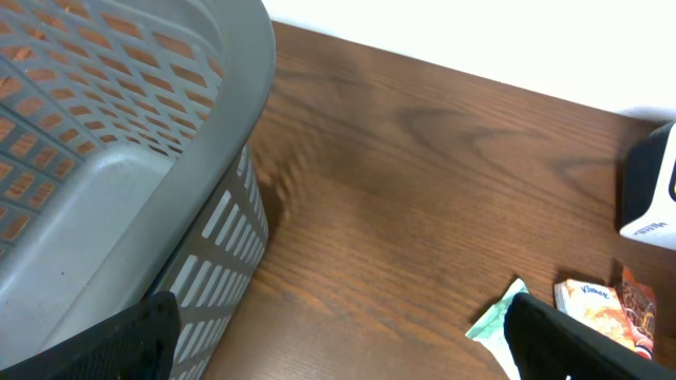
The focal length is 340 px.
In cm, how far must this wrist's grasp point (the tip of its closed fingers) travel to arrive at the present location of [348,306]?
27.9

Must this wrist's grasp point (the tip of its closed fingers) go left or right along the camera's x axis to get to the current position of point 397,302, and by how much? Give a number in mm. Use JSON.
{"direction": "right", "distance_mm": 61}

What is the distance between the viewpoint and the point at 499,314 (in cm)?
34.7

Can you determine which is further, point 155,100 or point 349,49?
point 349,49

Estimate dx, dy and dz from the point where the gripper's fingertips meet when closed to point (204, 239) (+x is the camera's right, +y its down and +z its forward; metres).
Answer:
(-0.072, -0.008, 0.089)

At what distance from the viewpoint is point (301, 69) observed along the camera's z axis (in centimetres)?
46.4

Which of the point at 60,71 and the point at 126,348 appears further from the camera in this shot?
the point at 60,71

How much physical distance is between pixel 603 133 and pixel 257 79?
0.473m

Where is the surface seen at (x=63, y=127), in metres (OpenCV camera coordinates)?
(-0.270, -0.062, 0.332)

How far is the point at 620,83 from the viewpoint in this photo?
0.398 m

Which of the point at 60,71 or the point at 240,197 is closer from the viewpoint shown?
the point at 240,197

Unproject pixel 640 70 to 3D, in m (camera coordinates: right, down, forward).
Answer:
(0.331, -0.133, 0.374)

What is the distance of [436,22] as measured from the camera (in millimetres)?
406

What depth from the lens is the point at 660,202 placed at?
333 mm

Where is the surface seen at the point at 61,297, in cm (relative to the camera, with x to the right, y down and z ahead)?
(-27.7, 10.6, 33.7)

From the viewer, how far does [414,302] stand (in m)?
0.362

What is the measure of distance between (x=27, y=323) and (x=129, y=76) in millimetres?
266

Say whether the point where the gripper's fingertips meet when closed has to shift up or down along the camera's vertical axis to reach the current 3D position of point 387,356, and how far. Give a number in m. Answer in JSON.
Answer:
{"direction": "down", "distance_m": 0.133}

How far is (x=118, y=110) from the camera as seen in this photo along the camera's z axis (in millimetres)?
317

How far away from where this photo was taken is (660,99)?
0.400 m

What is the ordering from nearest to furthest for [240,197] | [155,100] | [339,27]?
[240,197] → [155,100] → [339,27]

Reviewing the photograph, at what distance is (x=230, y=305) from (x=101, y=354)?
266 millimetres

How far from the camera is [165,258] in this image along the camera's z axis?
0.390 ft

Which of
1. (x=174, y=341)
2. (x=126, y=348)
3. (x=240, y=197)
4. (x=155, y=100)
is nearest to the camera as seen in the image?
(x=126, y=348)

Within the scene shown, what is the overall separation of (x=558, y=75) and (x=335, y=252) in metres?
0.346

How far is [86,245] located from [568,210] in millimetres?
534

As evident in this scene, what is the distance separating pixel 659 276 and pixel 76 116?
0.629 meters
